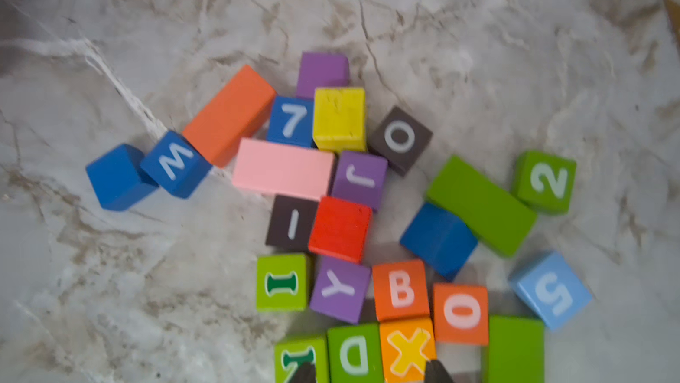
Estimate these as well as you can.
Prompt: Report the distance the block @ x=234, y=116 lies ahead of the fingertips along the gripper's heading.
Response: 128 millimeters ahead.

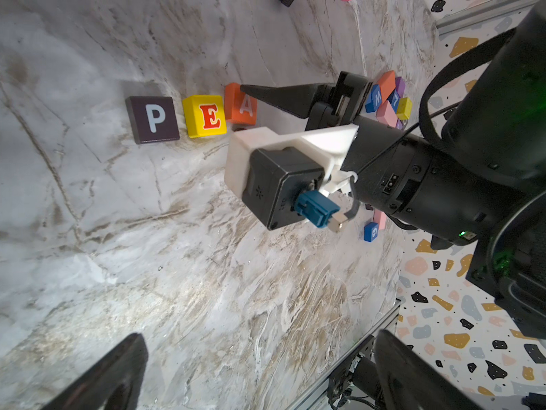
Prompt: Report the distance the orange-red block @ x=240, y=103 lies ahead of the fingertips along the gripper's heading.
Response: 165 millimeters ahead.

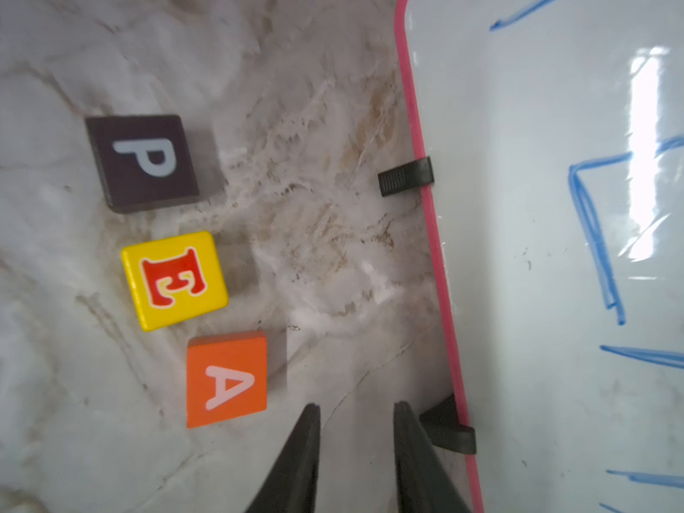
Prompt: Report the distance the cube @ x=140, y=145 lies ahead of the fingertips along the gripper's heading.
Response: 49 millimeters ahead.

